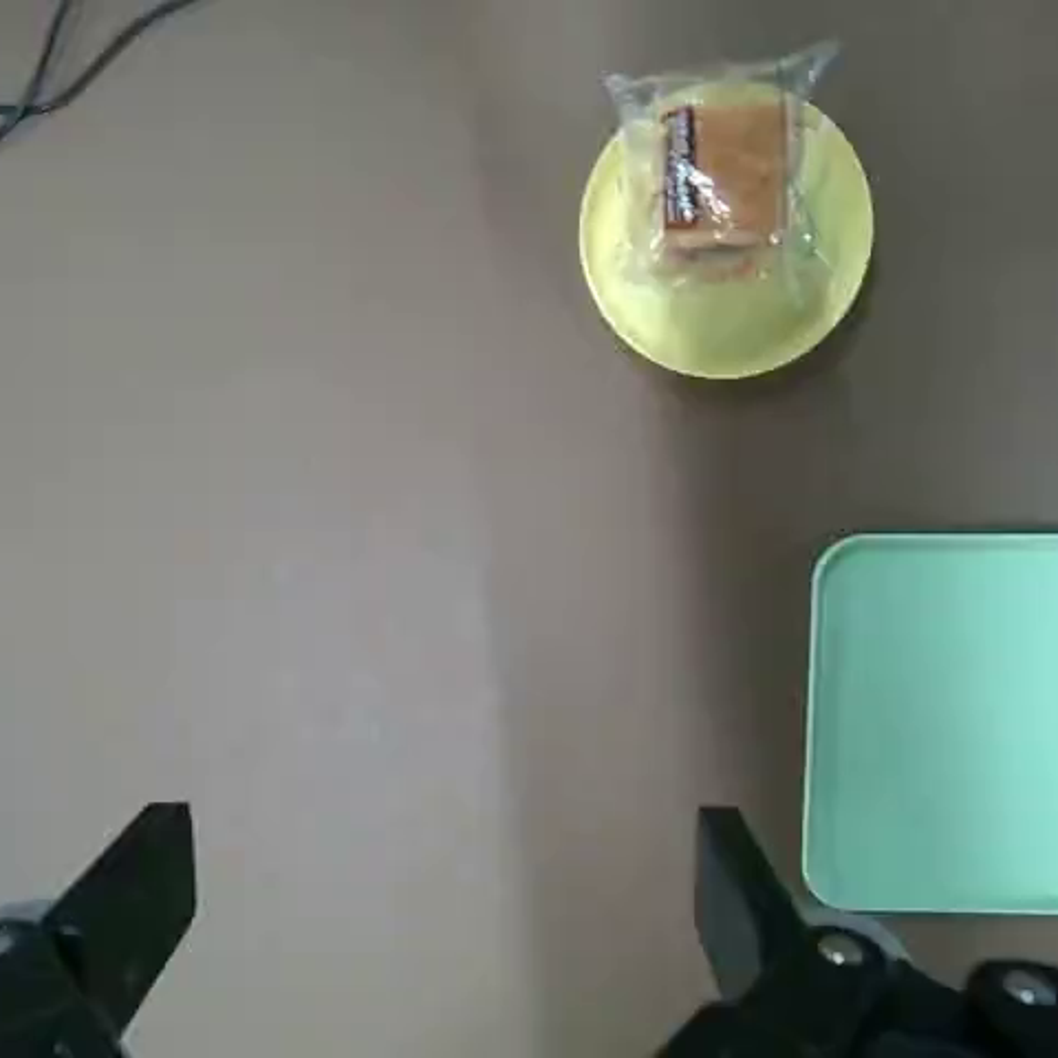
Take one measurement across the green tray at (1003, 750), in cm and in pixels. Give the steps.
Physical size ~ 26.3 cm
Edge pixels: (999, 536), (999, 911)
Size in pixels = 911 - 536 = 375 px
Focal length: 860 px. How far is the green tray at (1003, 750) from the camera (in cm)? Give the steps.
Depth = focal length * physical size / size in pixels = 860 * 26.3 / 375 = 60.3 cm
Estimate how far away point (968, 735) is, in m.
0.582
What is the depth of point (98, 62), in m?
0.576
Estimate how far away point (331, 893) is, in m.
0.624
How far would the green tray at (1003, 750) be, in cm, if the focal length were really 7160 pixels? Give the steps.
Depth = focal length * physical size / size in pixels = 7160 * 26.3 / 375 = 502.2 cm
